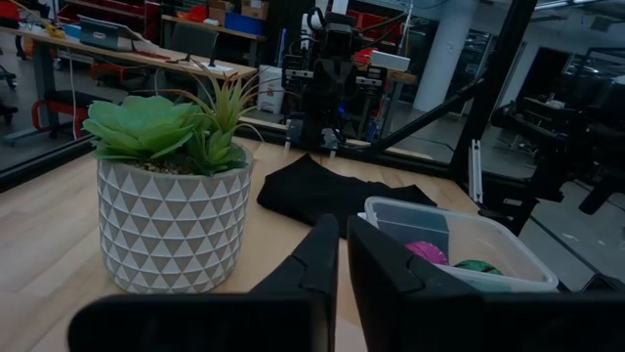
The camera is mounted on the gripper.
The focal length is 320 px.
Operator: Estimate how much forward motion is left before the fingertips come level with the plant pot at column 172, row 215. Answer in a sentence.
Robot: The forward offset of the plant pot at column 172, row 215 from the gripper's fingertips along the gripper's pointing direction is 0.127 m.
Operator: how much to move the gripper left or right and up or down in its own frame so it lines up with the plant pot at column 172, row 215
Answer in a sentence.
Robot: The alignment correction needed for the plant pot at column 172, row 215 in the gripper's own frame is 0.123 m left and 0.057 m down.
